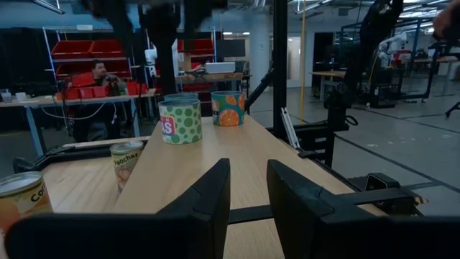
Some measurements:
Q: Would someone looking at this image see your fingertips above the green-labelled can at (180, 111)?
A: no
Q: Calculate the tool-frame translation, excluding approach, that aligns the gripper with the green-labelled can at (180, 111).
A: 8.5 cm left / 3.1 cm down
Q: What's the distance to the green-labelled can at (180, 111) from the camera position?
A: 33.6 cm
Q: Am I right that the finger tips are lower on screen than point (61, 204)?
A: no
